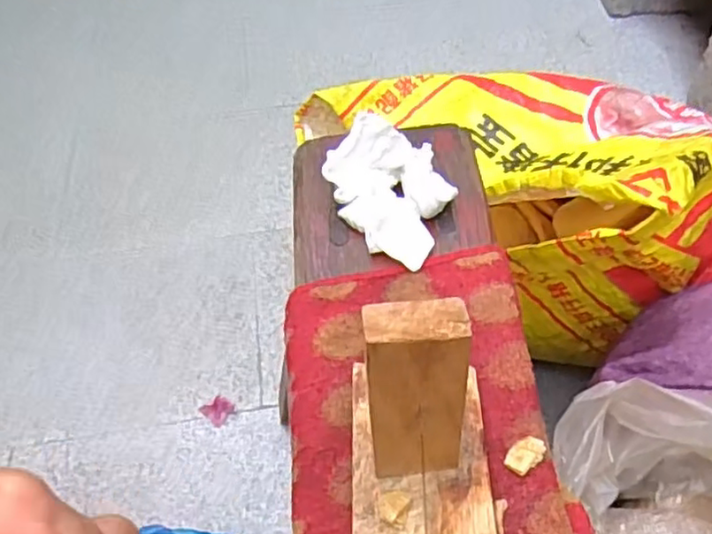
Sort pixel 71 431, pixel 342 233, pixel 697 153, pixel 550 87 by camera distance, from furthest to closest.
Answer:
pixel 71 431 > pixel 550 87 > pixel 697 153 > pixel 342 233

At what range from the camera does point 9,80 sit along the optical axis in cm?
147.3

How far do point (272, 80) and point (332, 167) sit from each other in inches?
36.04

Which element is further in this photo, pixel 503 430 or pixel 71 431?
pixel 71 431

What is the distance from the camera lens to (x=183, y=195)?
1.15m

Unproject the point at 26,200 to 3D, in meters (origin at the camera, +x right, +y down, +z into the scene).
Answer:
(-0.552, -0.112, 1.183)

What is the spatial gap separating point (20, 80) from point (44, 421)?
34.31 inches

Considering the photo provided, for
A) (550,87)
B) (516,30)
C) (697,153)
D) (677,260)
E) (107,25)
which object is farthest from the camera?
(107,25)

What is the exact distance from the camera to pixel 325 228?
49.4cm

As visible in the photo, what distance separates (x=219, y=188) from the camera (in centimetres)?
114.7

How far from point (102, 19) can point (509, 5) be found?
0.95 metres

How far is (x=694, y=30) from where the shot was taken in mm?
1311

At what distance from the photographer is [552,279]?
656 mm

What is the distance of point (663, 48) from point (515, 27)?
292 millimetres

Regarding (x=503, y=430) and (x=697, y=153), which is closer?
(x=503, y=430)

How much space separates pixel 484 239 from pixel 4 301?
2.757 ft

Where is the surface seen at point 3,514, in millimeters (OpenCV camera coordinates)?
(-72, 50, 144)

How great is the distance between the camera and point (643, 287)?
2.150ft

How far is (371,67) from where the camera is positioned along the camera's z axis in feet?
4.34

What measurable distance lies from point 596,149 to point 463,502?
0.42 metres

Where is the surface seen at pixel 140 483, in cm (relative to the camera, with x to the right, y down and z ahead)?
(-25.8, 25.9, 83.7)

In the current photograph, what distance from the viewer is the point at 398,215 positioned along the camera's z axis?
47.2cm

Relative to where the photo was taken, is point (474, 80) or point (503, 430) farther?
point (474, 80)
